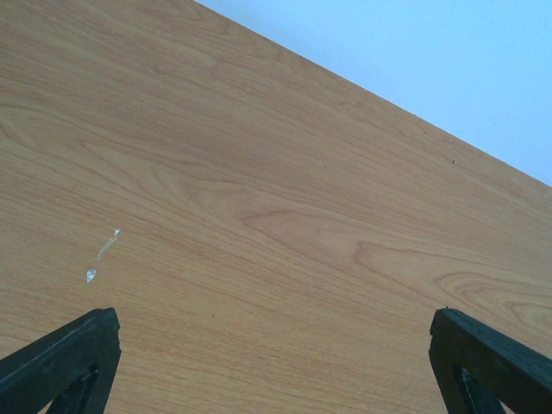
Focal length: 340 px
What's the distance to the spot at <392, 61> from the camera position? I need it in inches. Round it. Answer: 14 in
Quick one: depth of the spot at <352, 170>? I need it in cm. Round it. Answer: 34 cm
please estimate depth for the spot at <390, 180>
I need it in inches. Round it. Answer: 14 in
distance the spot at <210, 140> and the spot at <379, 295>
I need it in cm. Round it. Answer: 20 cm
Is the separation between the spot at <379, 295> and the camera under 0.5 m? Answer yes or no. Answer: yes
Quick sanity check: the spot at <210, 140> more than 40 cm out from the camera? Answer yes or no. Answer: no
